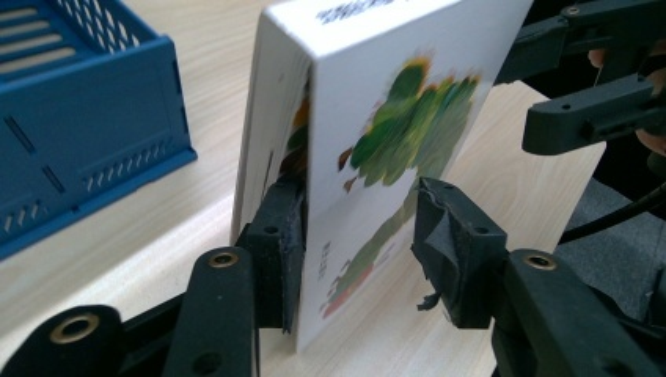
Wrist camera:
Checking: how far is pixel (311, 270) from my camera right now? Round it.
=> About 5 inches from the camera.
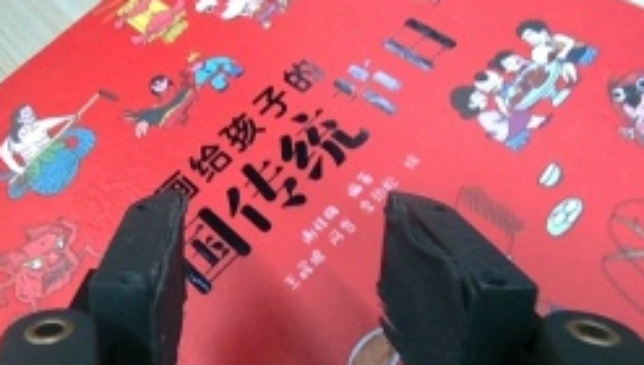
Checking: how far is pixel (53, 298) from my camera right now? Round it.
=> About 5 inches from the camera.
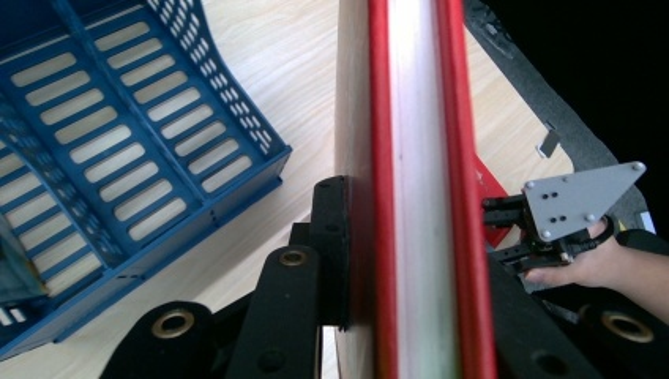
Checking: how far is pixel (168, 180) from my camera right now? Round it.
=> About 14 inches from the camera.
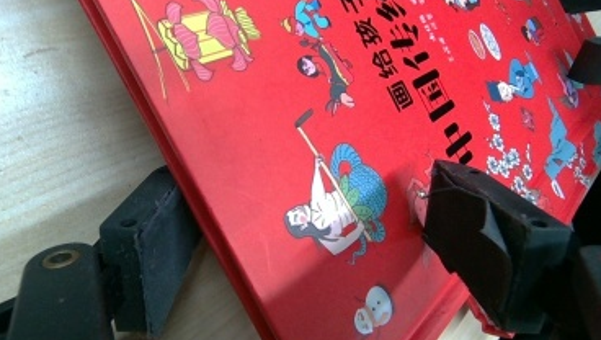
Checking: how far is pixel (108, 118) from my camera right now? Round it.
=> About 4 inches from the camera.
